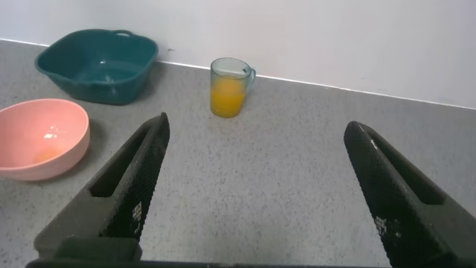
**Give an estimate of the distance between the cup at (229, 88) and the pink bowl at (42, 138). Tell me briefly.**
Around 13.6 inches, point to point.

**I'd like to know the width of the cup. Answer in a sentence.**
I'd say 3.1 inches.

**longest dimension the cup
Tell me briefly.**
Roughly 5.0 inches.

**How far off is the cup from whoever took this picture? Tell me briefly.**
Estimated at 19.1 inches.

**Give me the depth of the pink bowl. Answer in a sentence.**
The depth is 16.2 inches.

